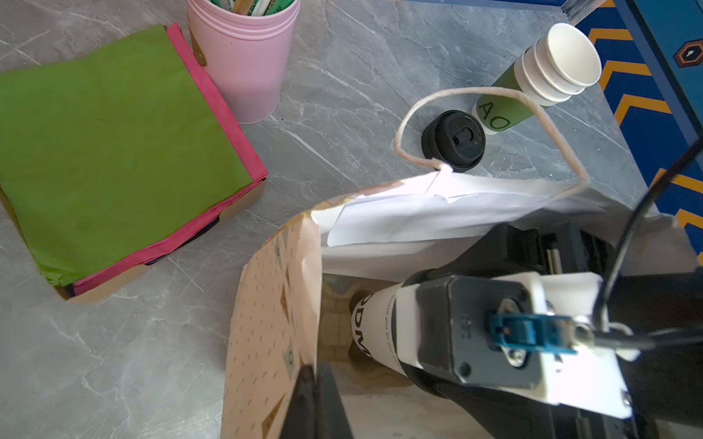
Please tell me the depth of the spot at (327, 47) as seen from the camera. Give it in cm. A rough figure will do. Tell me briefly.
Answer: Approximately 46 centimeters.
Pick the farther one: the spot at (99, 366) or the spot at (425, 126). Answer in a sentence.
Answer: The more distant is the spot at (425, 126).
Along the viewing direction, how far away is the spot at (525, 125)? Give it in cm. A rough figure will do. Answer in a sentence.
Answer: That's 57 centimeters.
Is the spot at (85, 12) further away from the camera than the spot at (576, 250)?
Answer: yes
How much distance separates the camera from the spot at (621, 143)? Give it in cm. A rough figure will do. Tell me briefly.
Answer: 66 centimeters.
